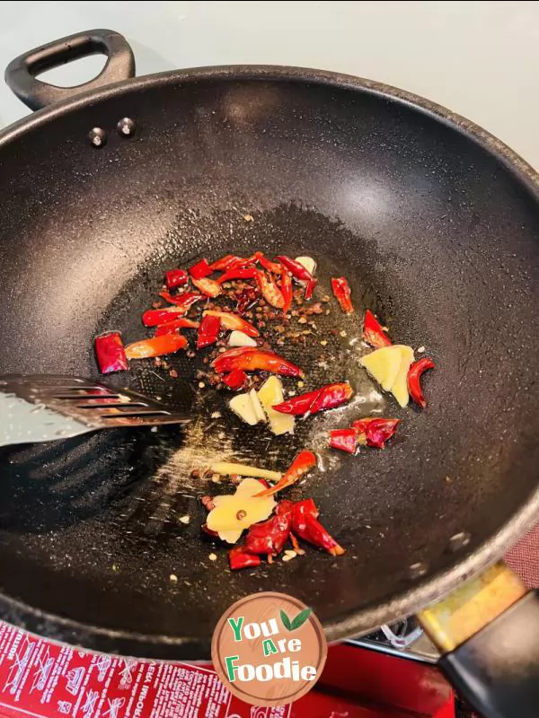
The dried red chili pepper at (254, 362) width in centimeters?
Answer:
1.4 centimetres.
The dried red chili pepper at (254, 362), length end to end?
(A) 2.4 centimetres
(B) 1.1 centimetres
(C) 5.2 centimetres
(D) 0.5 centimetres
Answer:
C
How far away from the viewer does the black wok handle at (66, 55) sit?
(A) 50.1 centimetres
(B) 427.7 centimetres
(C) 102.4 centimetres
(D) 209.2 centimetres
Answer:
A
